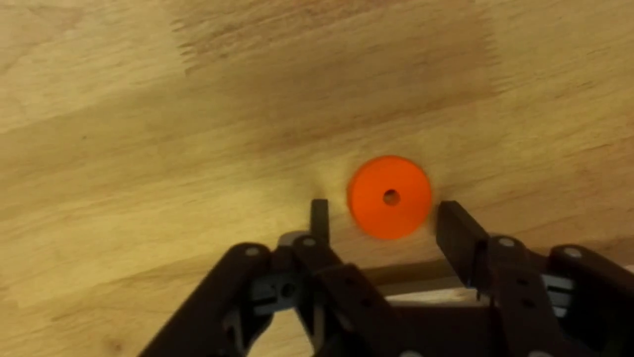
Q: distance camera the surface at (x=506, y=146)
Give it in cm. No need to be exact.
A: 17cm
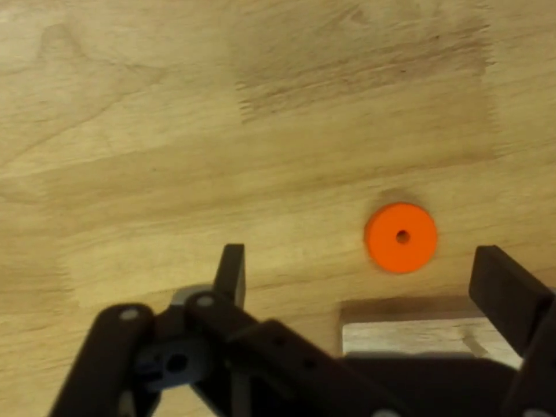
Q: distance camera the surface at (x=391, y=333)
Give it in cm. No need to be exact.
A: 23cm
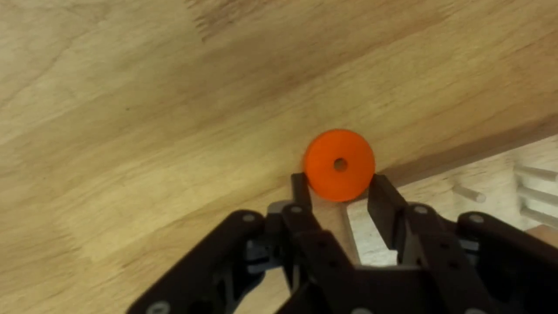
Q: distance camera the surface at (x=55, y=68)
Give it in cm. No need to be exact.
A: 16cm
